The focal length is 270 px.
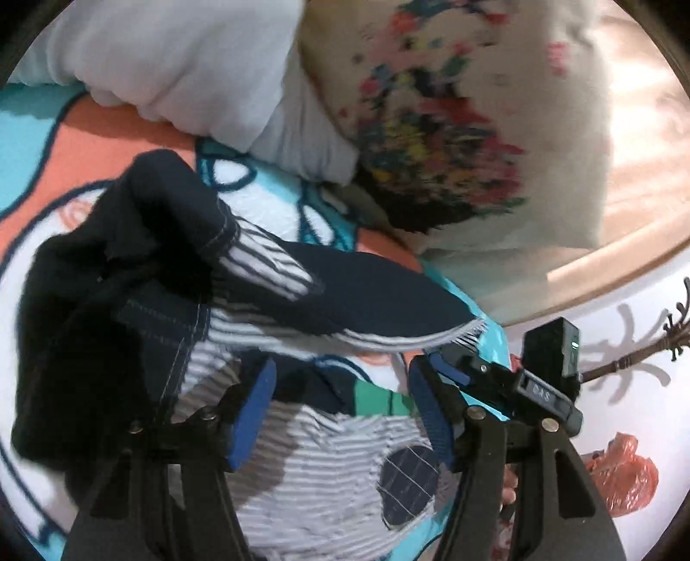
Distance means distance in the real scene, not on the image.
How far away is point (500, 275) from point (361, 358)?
1.179ft

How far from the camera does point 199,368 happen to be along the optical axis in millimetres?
114

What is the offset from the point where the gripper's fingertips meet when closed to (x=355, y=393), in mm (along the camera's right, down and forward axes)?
(10, 45, 59)

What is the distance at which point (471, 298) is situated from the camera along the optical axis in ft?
1.708

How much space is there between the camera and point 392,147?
172 mm

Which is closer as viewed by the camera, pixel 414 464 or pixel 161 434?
pixel 161 434

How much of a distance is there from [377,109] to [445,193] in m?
0.087

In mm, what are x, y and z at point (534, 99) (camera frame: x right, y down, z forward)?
(116, -114, 97)

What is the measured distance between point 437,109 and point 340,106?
6.9cm

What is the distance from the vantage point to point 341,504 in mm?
146

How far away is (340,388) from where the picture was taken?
18.1cm

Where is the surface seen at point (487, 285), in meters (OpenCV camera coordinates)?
(0.290, -0.005, 0.480)

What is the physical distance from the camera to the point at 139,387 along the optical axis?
0.283 ft

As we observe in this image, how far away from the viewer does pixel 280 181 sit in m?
0.208

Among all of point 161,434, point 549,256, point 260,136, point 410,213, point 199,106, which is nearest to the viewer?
point 161,434

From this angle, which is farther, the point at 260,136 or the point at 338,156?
the point at 338,156

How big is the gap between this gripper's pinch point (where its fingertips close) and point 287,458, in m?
0.074

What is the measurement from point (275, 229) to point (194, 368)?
11.8 centimetres

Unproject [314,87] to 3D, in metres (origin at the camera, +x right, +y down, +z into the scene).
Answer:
(-0.021, -0.147, 0.152)

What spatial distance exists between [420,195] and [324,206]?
0.089 meters

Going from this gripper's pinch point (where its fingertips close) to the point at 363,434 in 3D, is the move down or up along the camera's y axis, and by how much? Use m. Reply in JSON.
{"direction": "down", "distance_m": 0.075}

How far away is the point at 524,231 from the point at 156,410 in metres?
0.319

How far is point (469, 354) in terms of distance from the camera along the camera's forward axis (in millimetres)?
191

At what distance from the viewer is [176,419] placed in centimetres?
9.5

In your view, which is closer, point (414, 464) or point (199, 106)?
point (199, 106)

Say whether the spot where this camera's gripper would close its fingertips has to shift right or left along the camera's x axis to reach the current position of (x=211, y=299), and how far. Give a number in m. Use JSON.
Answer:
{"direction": "left", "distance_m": 0.070}

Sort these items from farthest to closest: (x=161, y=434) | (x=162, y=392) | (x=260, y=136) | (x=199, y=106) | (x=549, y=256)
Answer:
1. (x=549, y=256)
2. (x=260, y=136)
3. (x=199, y=106)
4. (x=162, y=392)
5. (x=161, y=434)
